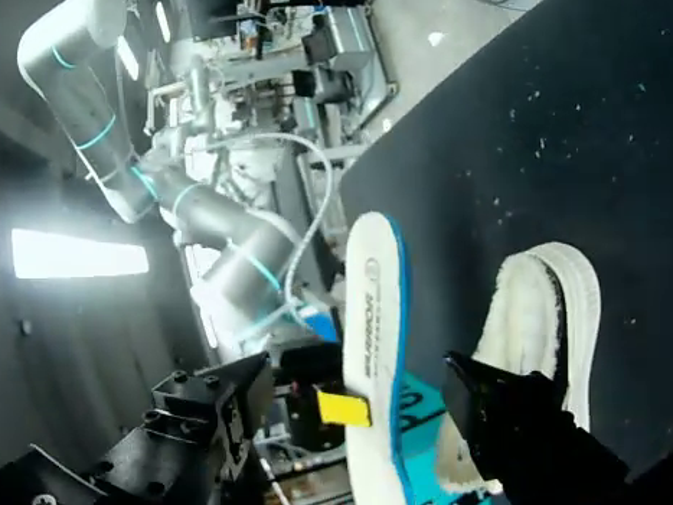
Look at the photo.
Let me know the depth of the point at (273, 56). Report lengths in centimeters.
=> 182.6 cm
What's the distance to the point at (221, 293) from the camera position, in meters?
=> 0.377 m
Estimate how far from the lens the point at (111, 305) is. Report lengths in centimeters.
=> 339.0 cm
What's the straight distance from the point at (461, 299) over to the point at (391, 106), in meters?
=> 1.721 m
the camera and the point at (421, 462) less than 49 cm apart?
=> yes
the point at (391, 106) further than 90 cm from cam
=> yes
